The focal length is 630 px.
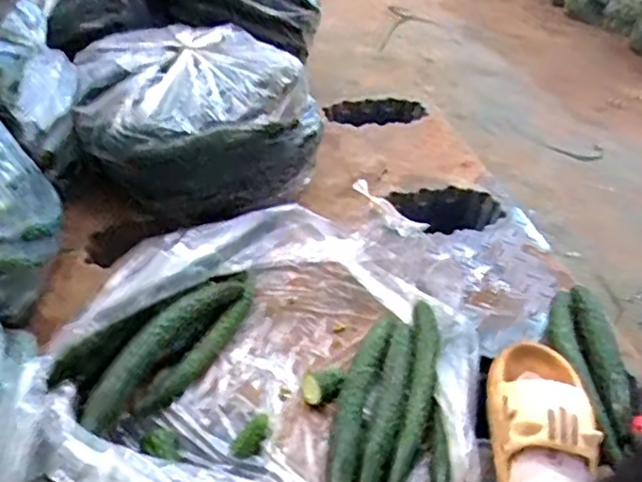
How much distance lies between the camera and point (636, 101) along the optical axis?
5.621ft

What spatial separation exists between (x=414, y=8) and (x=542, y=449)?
2.053 metres

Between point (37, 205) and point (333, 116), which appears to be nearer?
point (37, 205)

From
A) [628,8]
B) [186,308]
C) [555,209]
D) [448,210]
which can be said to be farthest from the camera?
[628,8]

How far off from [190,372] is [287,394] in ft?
0.415

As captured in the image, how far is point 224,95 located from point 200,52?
0.122 meters

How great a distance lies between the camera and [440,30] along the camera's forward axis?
2134 mm

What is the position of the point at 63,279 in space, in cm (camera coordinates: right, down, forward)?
(-39.4, 5.8, 96.2)

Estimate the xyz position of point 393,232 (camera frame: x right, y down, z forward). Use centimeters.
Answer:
(10.5, -1.3, 91.1)

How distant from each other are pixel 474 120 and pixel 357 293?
2.943 feet

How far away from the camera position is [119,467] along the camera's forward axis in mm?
624

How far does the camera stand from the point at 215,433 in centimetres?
74.1

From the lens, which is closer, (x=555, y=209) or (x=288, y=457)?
(x=288, y=457)

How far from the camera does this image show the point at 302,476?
684 millimetres

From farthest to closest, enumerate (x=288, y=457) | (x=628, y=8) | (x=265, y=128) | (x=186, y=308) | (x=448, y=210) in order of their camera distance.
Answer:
(x=628, y=8), (x=448, y=210), (x=265, y=128), (x=186, y=308), (x=288, y=457)

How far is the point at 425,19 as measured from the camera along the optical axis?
7.210ft

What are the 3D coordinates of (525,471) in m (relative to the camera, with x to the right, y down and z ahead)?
(0.212, 0.238, 0.650)

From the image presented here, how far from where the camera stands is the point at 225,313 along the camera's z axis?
2.808 feet

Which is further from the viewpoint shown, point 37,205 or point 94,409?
point 37,205

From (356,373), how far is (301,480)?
0.149 metres

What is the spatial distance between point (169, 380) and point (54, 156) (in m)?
0.505

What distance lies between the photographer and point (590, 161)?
1.525 metres

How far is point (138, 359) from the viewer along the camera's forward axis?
0.758 meters
